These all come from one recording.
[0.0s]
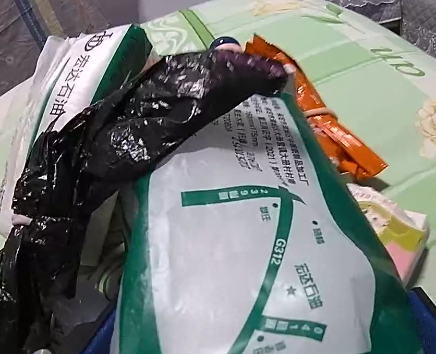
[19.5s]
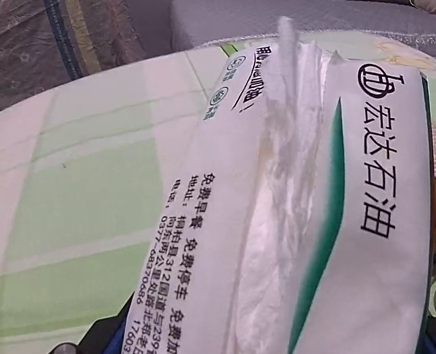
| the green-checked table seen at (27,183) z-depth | 24 centimetres |
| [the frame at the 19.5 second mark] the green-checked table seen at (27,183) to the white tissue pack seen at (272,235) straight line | 24 centimetres |
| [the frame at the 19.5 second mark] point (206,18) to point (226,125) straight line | 113 centimetres |
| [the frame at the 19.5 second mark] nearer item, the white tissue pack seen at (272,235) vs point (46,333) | the white tissue pack seen at (272,235) |
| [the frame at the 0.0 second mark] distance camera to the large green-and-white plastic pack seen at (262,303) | 7 centimetres |
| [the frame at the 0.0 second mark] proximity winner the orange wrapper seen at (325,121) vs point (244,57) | point (244,57) |
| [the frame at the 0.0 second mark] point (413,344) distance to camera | 7 centimetres |
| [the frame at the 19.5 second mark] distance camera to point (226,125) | 10 centimetres |
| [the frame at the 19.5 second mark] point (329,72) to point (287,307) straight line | 8 centimetres |
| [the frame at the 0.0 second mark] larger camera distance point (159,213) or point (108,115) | point (108,115) |
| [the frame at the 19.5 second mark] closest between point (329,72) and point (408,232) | point (408,232) |
